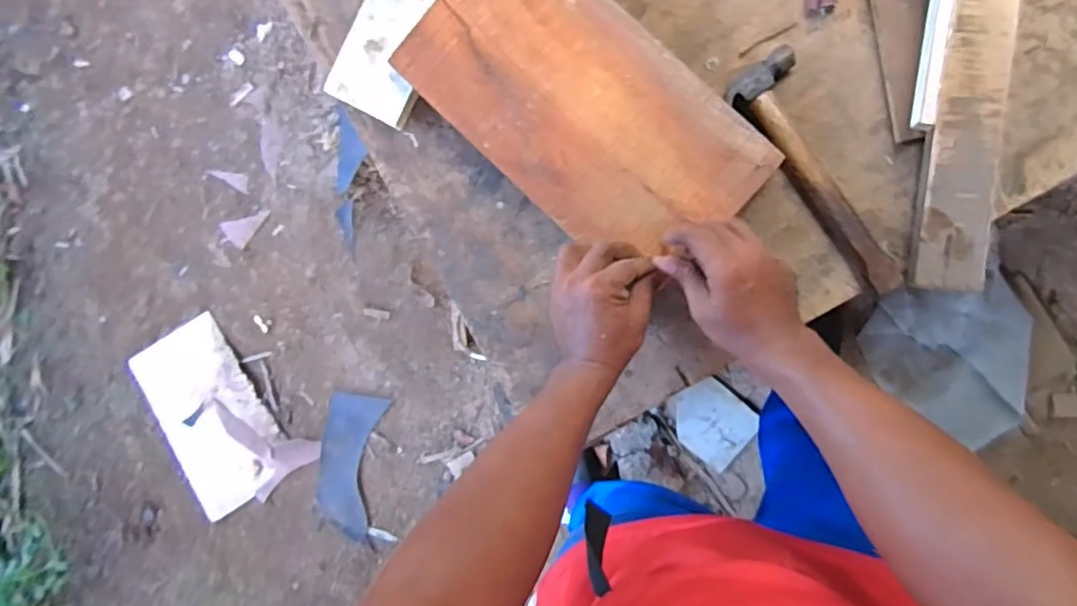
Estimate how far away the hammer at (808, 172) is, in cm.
60.0
